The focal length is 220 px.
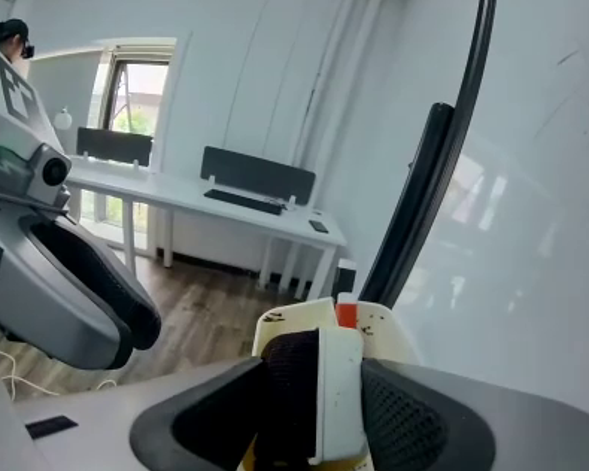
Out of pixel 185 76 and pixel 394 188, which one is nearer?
pixel 394 188

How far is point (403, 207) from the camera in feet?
0.55

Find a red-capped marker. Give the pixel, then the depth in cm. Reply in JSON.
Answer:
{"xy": [348, 313], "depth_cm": 13.3}

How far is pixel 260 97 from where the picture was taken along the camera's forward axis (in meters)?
1.50

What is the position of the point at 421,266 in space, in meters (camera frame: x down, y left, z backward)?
(0.021, -0.090, -0.145)

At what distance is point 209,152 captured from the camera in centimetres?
152.0

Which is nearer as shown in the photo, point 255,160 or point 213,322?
point 213,322

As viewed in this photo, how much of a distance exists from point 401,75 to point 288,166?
944 millimetres

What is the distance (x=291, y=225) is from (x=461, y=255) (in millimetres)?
1080

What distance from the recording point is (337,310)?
0.14 metres

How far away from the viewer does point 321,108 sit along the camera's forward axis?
4.996ft

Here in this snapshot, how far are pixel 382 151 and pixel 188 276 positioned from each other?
169.4cm

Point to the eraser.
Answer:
(318, 403)

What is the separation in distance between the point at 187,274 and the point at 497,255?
197.2cm

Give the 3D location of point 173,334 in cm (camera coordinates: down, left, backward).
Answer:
(58.9, 73.9, -121.1)

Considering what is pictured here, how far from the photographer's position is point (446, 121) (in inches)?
5.37

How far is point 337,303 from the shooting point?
0.443ft

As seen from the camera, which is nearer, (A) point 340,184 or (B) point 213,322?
(B) point 213,322

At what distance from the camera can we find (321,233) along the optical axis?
1.19m
